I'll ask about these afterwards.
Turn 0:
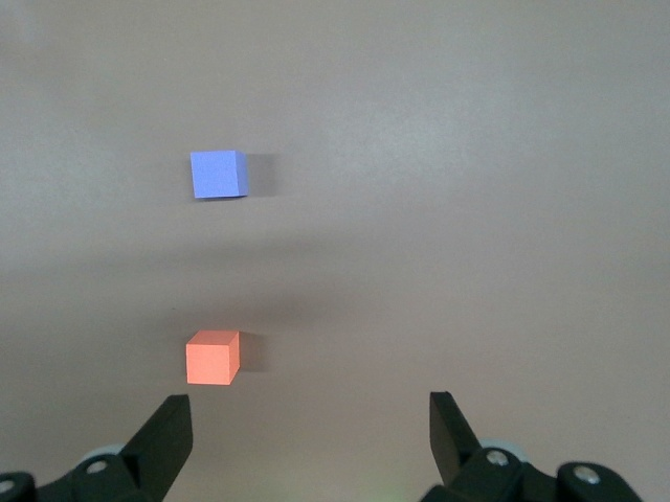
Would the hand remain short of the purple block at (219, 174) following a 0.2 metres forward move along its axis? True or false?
true
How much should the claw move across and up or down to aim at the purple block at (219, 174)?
left: 0.140 metres, up: 0.119 metres
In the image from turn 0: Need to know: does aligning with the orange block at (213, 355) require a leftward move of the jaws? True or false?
true
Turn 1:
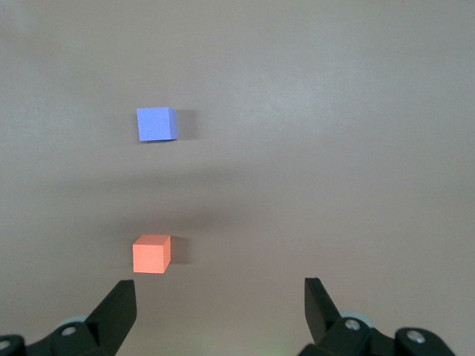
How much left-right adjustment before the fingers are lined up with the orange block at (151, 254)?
left: 0.161 metres
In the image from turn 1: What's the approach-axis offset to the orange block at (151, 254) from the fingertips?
approx. 0.397 metres
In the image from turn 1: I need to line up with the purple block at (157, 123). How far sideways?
left: 0.136 metres
